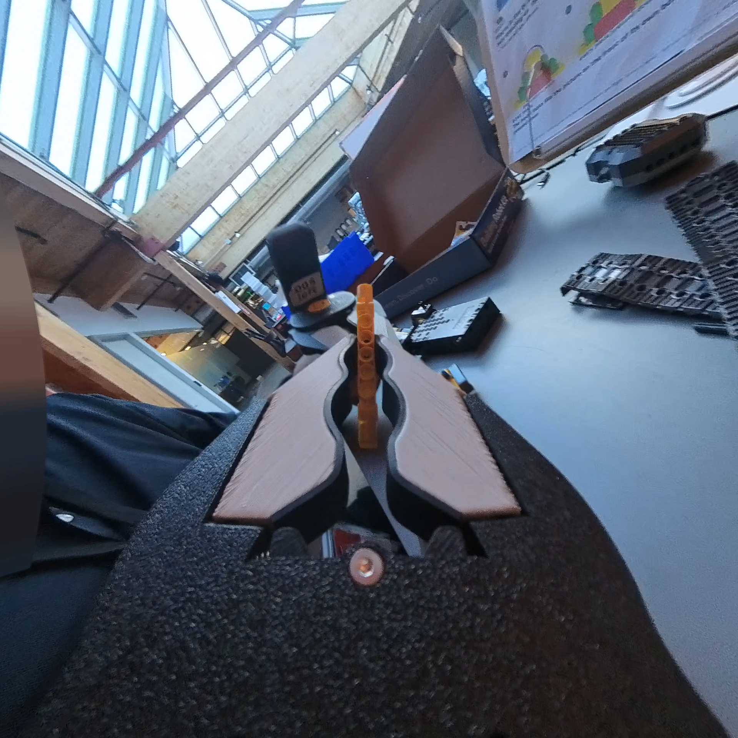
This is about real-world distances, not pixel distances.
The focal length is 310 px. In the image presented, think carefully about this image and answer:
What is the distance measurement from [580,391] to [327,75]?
6439mm

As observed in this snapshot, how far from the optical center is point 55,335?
0.81 meters

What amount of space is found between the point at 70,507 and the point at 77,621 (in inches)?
4.20

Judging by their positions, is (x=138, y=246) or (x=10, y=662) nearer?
(x=10, y=662)

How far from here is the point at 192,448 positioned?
1.309 ft

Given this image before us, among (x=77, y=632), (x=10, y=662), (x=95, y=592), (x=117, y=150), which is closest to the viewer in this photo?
(x=10, y=662)

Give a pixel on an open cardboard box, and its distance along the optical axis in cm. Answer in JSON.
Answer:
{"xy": [431, 187], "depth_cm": 65.5}

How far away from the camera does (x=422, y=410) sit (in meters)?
0.09

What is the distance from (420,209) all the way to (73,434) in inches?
27.76

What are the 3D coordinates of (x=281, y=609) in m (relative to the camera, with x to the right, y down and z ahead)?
(-0.013, 0.036, 0.047)

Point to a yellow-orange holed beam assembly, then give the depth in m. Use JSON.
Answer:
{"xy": [366, 359], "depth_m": 0.131}

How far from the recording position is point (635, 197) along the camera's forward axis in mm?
300

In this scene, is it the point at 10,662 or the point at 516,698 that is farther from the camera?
the point at 10,662

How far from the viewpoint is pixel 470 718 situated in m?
0.04

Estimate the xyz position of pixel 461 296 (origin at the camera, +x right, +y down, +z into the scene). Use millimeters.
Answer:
(134, -104, 448)

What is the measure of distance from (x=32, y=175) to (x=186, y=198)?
190.3 centimetres

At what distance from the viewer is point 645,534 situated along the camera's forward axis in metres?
0.13

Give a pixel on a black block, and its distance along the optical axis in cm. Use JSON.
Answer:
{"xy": [454, 323], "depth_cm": 34.1}

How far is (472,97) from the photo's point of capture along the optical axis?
1.683 ft

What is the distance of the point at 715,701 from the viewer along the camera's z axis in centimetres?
9.2
